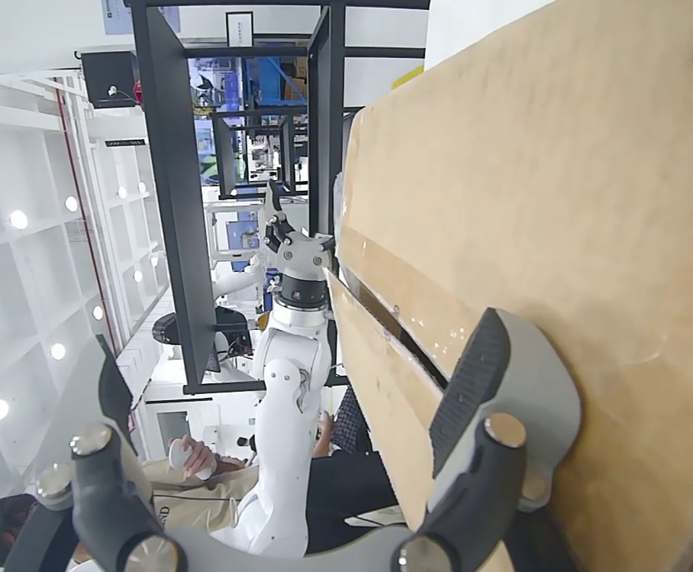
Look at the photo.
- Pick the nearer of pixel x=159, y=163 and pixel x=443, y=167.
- pixel x=443, y=167
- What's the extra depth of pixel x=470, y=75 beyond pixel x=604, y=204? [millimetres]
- 45 millimetres
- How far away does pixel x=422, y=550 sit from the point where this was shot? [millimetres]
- 58 millimetres
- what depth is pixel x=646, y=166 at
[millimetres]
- 79 millimetres
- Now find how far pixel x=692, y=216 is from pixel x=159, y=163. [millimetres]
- 758 millimetres
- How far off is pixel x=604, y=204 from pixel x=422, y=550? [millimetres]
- 83 millimetres
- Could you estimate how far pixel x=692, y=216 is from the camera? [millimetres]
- 70 millimetres
